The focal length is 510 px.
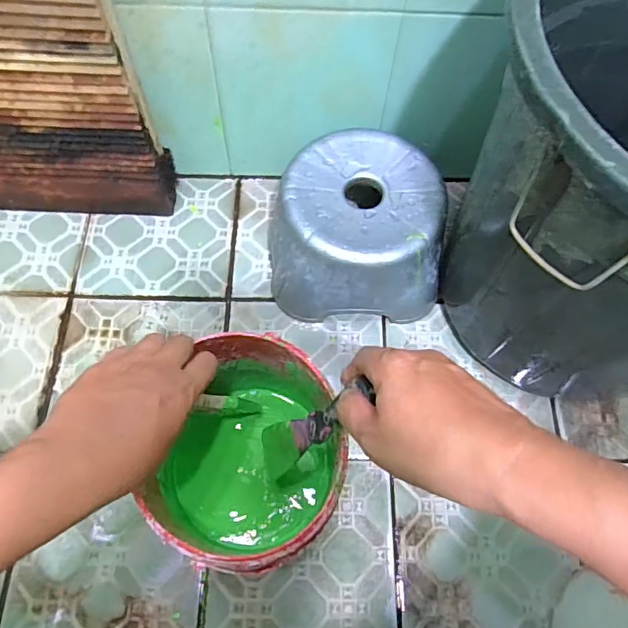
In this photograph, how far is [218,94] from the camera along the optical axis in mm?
616

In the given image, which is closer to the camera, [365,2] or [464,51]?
[365,2]

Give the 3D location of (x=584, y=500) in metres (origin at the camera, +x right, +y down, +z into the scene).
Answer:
(0.110, 0.076, 0.206)

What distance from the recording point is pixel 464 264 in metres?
0.578

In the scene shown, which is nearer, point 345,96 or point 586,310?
point 586,310

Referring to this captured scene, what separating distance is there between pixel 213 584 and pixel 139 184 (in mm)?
481

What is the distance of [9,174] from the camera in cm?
64.7

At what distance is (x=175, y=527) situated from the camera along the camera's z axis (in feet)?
1.692

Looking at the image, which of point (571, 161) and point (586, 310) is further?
point (586, 310)

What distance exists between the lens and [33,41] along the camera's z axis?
0.475 meters

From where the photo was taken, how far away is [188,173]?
2.426 feet

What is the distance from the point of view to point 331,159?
1.983 ft

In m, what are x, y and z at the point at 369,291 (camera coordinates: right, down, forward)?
(0.064, -0.025, 0.587)

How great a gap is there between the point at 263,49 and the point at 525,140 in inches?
13.04

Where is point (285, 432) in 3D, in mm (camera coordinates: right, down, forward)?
(-26, 105, 454)

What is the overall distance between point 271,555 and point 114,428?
0.156 meters

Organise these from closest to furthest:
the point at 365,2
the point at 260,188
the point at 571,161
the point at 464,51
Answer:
1. the point at 571,161
2. the point at 365,2
3. the point at 464,51
4. the point at 260,188

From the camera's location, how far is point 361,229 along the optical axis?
569mm

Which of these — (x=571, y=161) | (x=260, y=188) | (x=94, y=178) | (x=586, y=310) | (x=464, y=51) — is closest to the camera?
(x=571, y=161)

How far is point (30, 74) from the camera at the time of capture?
510mm

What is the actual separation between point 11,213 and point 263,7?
449mm

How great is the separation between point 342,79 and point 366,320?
29.2cm

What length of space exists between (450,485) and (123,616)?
1.444 ft
